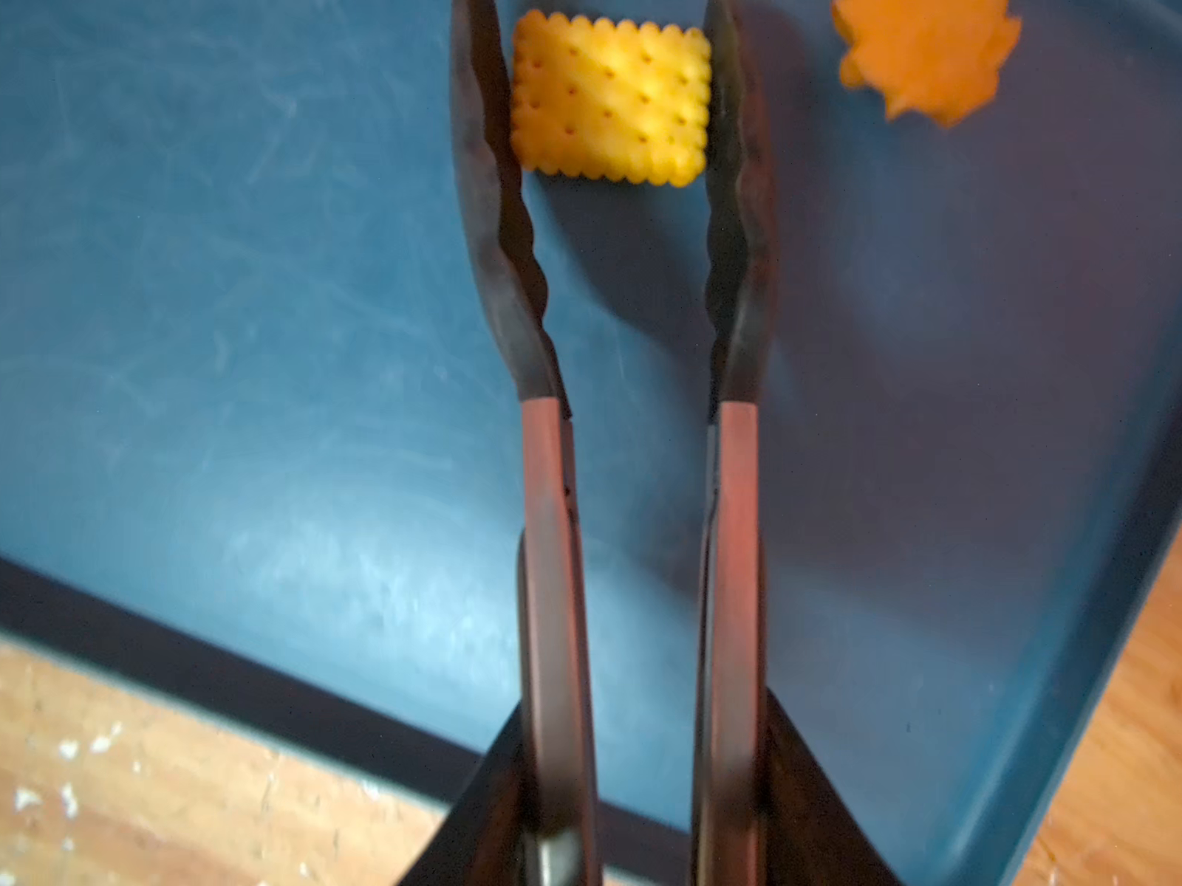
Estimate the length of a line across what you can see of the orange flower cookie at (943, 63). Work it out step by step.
True size ≈ 3.9 cm
Edges: (841, 63), (1004, 63)
Apparent size = 1004 - 841 = 163 px
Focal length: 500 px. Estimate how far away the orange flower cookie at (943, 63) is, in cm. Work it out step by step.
Distance = focal length · true size / apparent size = 500 · 3.9 / 163 = 12.0 cm
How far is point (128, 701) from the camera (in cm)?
13.6
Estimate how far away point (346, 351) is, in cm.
12.9
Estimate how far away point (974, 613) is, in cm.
14.8
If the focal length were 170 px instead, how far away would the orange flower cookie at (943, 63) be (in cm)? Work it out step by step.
Distance = focal length · true size / apparent size = 170 · 3.9 / 163 = 4.1 cm
